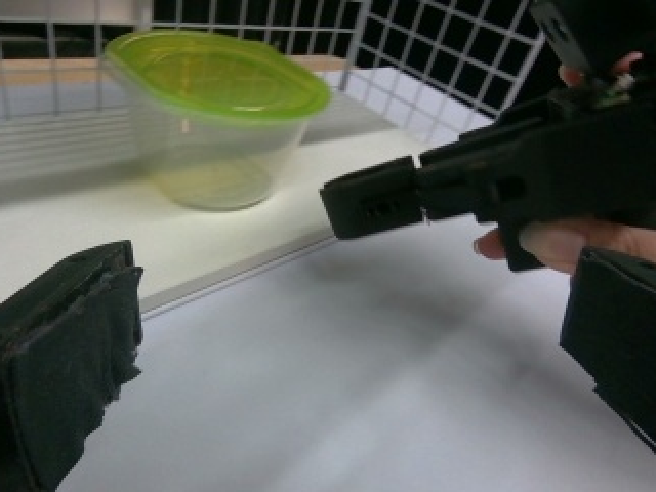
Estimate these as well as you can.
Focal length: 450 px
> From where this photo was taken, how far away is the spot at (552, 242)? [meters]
0.152 m
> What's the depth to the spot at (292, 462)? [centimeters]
15.7 cm
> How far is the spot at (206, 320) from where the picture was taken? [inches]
7.6 in
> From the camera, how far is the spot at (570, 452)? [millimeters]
196 mm
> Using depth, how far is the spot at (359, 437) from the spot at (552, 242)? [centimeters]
10.0 cm
